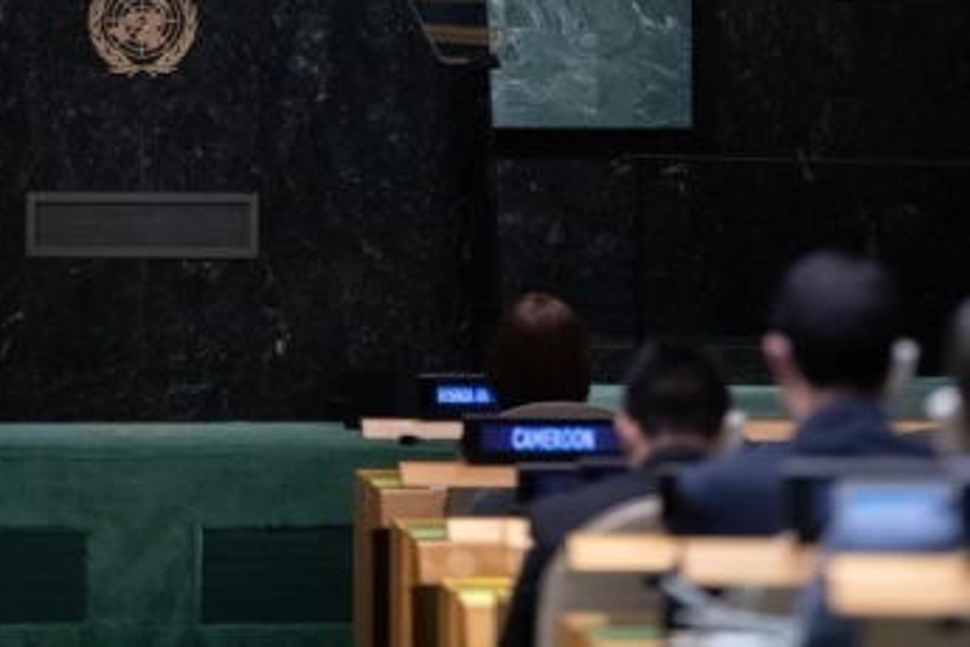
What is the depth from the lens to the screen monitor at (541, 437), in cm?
1412.5
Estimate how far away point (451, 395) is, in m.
16.250
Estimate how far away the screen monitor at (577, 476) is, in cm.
1262.5
